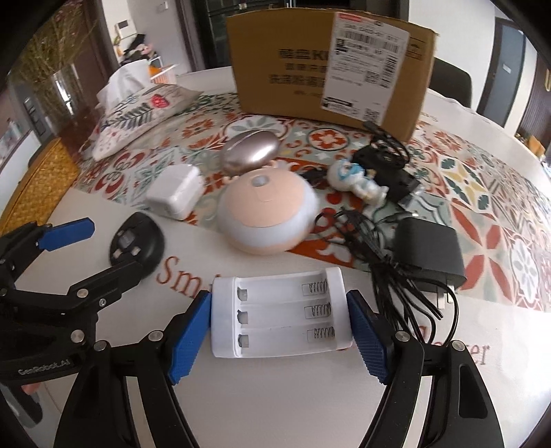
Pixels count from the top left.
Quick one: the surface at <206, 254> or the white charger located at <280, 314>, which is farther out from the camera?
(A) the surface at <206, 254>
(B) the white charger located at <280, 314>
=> A
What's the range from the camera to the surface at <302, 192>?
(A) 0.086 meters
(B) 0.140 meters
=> B
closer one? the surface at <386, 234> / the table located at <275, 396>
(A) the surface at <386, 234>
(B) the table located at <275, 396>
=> B
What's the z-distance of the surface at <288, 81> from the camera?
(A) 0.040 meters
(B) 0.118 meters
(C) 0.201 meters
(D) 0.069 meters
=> C
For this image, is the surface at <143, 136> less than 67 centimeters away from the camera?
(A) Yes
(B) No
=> A
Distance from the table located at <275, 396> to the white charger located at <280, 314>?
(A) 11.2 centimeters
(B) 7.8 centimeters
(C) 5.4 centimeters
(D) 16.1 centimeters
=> C
